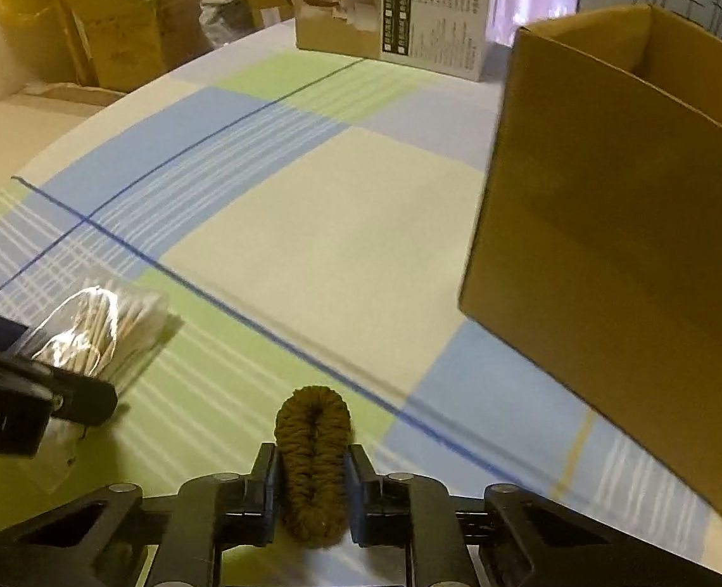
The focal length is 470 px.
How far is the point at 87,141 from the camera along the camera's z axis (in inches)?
12.37

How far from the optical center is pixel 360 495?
0.315 feet

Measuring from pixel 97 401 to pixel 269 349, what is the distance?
7.3 cm

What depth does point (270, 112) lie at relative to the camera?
33.1 centimetres

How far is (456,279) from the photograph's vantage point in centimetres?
22.3

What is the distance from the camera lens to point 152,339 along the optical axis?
193mm

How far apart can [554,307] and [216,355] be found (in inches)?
5.35

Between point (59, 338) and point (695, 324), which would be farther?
point (59, 338)

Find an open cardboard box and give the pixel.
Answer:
[629, 260]

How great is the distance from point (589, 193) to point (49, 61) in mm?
1528

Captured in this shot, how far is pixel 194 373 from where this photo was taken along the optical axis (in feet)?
0.60

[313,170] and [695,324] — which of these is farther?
[313,170]

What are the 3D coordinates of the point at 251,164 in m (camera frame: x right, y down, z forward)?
(-0.066, -0.081, 0.284)

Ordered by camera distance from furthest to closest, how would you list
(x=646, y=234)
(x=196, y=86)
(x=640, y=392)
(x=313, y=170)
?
1. (x=196, y=86)
2. (x=313, y=170)
3. (x=640, y=392)
4. (x=646, y=234)

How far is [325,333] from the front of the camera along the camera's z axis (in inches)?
7.87

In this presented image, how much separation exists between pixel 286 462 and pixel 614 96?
5.48 inches

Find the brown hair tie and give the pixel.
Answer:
(313,463)

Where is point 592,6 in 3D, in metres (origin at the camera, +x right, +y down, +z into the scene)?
(0.182, -0.223, 0.284)

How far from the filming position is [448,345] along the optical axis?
7.80 inches
